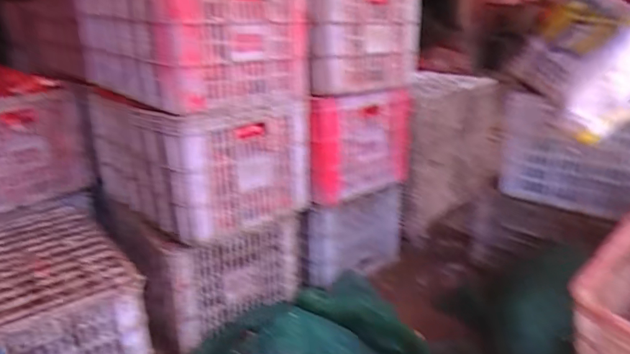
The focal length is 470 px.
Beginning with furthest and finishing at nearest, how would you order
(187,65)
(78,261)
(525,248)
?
(525,248) → (78,261) → (187,65)

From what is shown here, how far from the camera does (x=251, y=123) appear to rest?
0.986 meters

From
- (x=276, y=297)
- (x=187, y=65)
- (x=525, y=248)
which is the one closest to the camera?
(x=187, y=65)

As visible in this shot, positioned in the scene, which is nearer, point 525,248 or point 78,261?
point 78,261

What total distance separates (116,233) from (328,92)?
619 mm

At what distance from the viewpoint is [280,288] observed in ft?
3.956

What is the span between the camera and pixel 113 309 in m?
0.854

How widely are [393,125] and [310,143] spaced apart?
0.932ft

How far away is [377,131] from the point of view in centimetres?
129.4

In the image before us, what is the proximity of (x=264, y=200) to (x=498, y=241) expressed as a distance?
2.546 ft

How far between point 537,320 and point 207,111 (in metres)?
0.822

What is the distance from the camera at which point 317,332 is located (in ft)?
3.419

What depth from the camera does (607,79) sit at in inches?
42.09

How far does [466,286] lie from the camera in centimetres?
128.5

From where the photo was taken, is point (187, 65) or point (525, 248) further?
point (525, 248)

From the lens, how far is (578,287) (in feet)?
2.720

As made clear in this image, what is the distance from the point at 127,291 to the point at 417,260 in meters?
1.040

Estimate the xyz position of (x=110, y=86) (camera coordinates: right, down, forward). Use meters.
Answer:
(-0.461, -0.204, 1.066)

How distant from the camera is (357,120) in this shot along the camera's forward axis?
48.64 inches

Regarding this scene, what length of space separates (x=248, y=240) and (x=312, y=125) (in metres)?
0.318

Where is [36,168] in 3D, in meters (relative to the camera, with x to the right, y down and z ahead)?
(-0.689, -0.021, 1.175)

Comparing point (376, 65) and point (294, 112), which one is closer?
point (294, 112)

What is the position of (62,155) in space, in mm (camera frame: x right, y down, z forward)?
(-655, -56, 1229)
